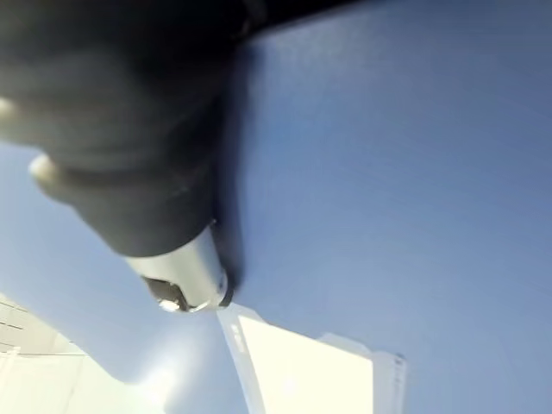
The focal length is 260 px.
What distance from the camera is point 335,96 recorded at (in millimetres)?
67

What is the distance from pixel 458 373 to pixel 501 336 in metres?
0.034

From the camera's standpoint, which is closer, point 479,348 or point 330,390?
point 479,348

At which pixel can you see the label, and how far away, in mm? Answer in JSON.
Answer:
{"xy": [301, 371], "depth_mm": 147}

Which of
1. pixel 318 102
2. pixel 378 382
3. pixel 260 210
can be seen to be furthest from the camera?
pixel 378 382

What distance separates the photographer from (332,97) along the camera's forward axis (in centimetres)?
6.6

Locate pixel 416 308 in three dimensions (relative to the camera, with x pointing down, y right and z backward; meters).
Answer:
(0.035, 0.056, -0.099)

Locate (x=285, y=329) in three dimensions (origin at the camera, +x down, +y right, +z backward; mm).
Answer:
(58, 9, -133)

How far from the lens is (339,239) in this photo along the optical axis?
0.307ft

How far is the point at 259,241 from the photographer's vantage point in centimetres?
10.8

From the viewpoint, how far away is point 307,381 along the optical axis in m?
0.154

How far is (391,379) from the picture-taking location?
128mm

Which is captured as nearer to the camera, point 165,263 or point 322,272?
point 165,263

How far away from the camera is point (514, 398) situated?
114mm

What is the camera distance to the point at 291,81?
68 mm

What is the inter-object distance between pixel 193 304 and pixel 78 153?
66 millimetres

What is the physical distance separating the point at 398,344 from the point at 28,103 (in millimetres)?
143

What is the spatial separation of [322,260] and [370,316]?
35mm
